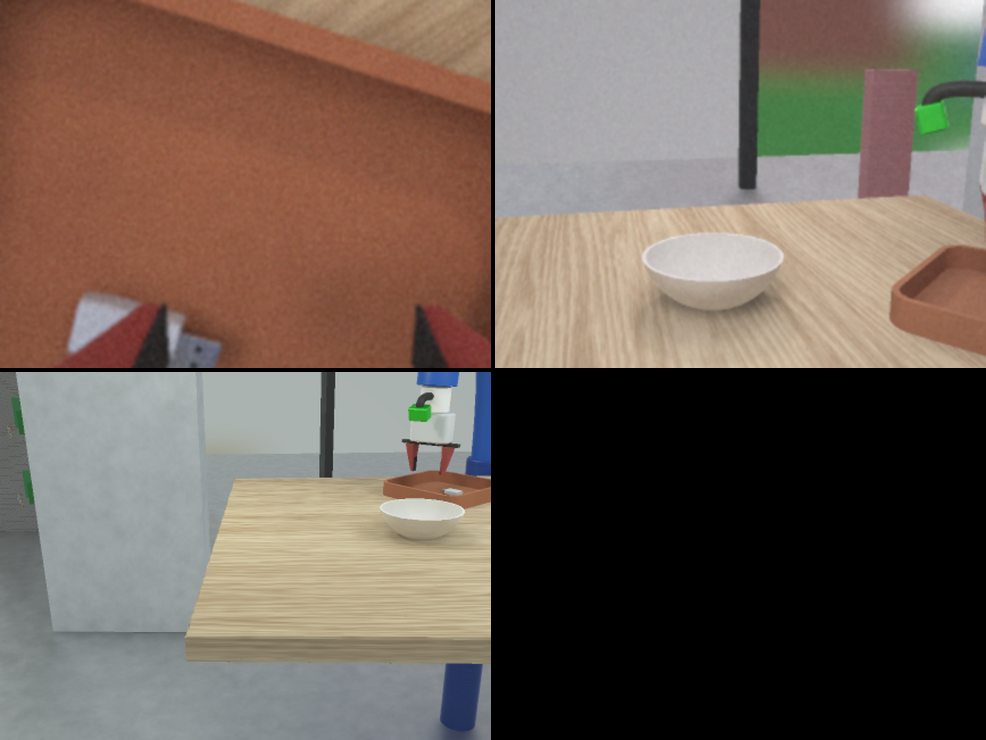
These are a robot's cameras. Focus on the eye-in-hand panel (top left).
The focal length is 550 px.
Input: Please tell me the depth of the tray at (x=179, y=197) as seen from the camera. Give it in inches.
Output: 5.9 in
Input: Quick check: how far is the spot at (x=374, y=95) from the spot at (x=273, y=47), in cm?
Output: 2.8 cm
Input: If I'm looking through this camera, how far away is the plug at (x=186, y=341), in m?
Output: 0.153 m
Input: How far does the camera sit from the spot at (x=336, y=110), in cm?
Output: 14.1 cm
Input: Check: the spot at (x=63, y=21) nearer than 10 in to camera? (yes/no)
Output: yes
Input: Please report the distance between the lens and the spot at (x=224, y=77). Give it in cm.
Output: 14.1 cm
